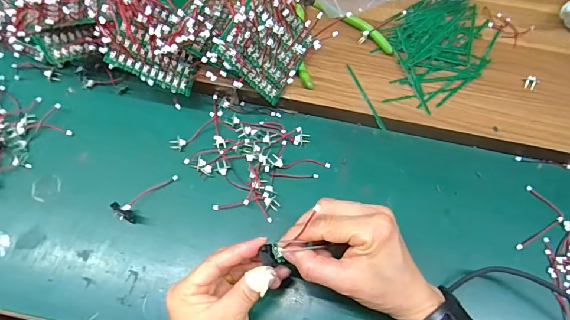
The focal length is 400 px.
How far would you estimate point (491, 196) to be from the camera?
0.396 metres

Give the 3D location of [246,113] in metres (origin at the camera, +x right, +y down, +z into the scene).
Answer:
(-0.041, -0.051, 0.444)

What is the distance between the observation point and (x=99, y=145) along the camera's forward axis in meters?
0.439

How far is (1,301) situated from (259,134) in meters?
0.287

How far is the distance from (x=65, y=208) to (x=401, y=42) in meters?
0.391

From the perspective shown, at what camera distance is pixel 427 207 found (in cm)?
39.5

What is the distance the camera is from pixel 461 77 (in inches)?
16.38

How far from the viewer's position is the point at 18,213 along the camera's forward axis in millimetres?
417

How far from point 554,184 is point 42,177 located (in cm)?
53.2

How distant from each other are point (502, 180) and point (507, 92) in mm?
94

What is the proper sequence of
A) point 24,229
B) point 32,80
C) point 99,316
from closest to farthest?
point 99,316, point 24,229, point 32,80

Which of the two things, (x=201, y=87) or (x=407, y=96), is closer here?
(x=407, y=96)

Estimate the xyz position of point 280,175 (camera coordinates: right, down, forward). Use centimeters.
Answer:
(-0.4, 1.6, 41.1)

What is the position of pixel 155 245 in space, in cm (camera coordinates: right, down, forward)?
(-12.4, 8.3, 39.5)

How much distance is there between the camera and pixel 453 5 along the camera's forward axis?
0.452 meters

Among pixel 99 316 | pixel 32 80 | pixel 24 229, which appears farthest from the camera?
pixel 32 80

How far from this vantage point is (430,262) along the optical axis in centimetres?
37.9

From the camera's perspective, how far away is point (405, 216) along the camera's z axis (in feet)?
1.287

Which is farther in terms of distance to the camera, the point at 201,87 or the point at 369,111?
the point at 201,87

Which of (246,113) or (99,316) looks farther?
(246,113)

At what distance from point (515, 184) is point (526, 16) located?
0.199 meters

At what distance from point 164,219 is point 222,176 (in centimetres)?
7.1

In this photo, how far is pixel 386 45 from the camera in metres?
0.431
